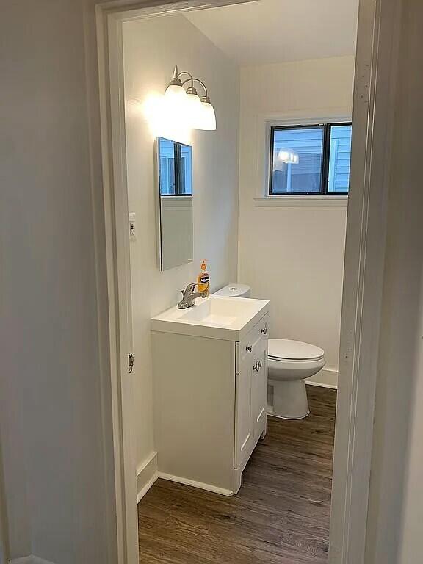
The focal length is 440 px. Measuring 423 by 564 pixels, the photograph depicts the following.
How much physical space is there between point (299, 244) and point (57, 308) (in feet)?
7.51

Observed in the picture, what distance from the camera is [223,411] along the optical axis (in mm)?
2197

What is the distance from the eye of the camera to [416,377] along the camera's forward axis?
1076 mm

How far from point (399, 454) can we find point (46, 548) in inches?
53.8

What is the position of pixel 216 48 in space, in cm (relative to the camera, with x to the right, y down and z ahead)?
(3, -148, 281)

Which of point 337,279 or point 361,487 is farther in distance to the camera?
point 337,279

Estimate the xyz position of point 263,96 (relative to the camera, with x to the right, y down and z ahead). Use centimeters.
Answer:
(38, -138, 329)

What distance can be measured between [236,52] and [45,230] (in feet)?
7.05

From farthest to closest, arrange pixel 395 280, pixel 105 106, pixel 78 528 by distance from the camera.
pixel 78 528
pixel 105 106
pixel 395 280

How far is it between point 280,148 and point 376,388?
266 cm

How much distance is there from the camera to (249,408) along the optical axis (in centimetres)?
237

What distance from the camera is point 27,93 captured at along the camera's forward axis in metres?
1.39

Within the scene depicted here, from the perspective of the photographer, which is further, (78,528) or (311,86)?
(311,86)

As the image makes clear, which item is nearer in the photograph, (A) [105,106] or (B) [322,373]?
(A) [105,106]

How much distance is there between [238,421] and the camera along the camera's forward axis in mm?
2188

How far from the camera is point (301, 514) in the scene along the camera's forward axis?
2117mm

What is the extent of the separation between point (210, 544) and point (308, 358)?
1305 millimetres

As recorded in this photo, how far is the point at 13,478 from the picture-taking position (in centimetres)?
169

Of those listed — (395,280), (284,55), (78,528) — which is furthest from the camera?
(284,55)

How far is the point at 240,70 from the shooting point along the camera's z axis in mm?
3287

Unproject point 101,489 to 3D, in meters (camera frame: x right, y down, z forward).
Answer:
(-0.38, 0.72, 1.55)

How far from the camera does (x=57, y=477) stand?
1.61m

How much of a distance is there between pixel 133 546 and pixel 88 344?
811 millimetres
